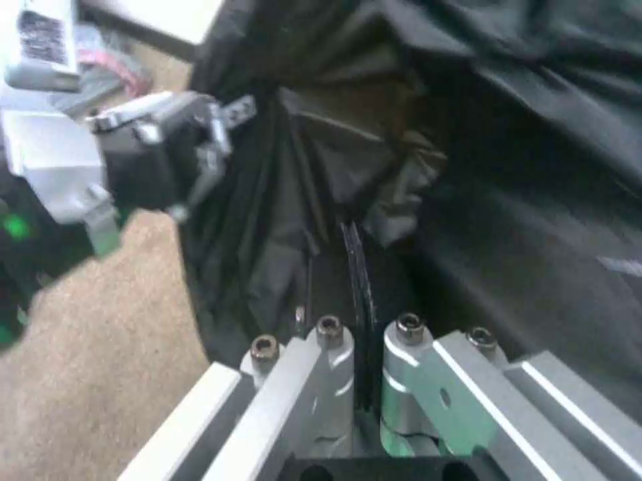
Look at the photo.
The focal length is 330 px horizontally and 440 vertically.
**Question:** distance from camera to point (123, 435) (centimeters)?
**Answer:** roughly 52.5 cm

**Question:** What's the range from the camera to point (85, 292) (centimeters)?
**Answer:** roughly 64.7 cm

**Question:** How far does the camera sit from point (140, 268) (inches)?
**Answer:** roughly 25.5 in

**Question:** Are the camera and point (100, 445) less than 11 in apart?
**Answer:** no

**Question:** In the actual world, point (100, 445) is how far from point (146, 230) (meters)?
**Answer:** roughly 0.311 m

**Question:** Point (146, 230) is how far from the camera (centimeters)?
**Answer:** roughly 68.4 cm

